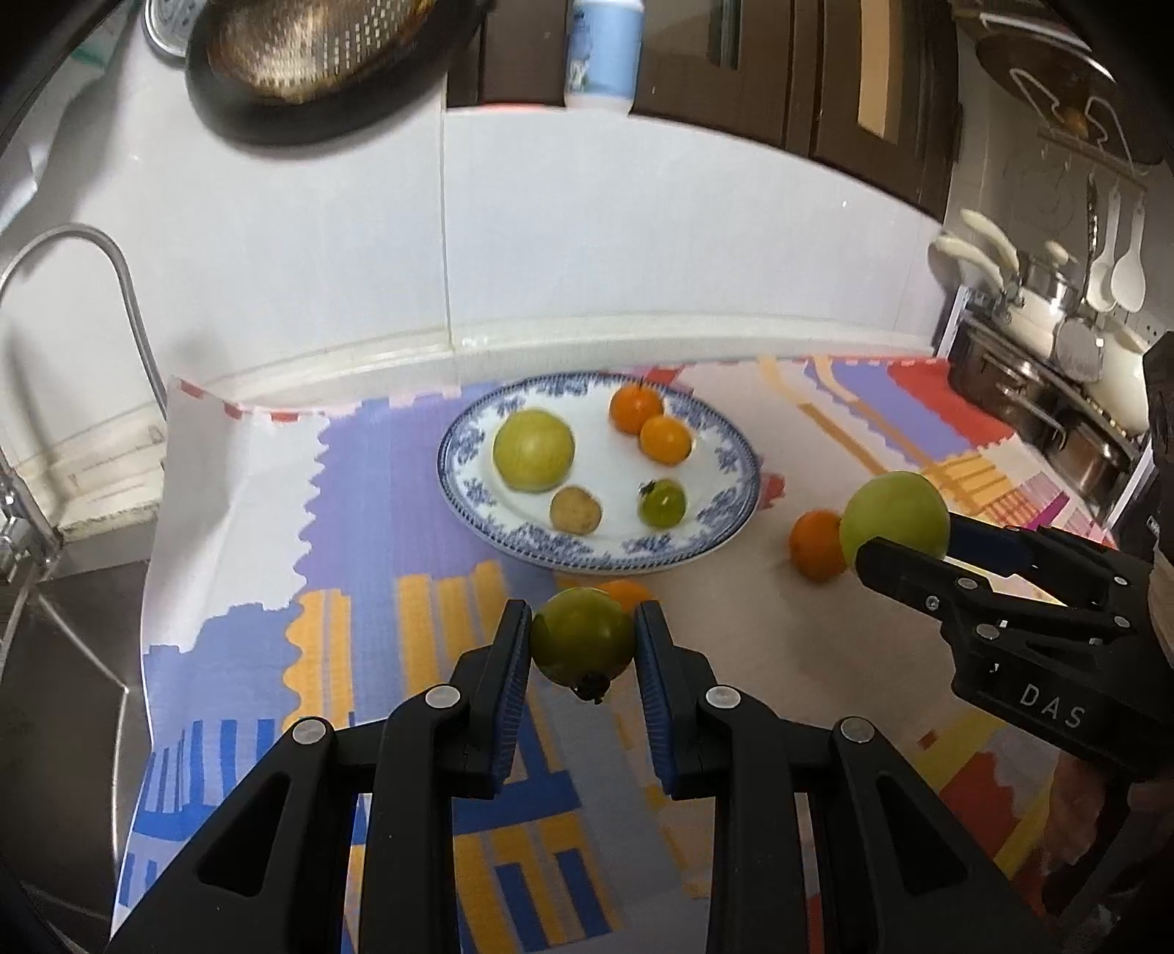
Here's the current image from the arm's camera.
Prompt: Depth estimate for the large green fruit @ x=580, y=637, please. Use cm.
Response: 10.7 centimetres

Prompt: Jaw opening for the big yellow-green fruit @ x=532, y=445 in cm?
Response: 4.8 centimetres

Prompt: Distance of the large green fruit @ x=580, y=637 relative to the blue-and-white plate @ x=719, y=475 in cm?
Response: 21.8 centimetres

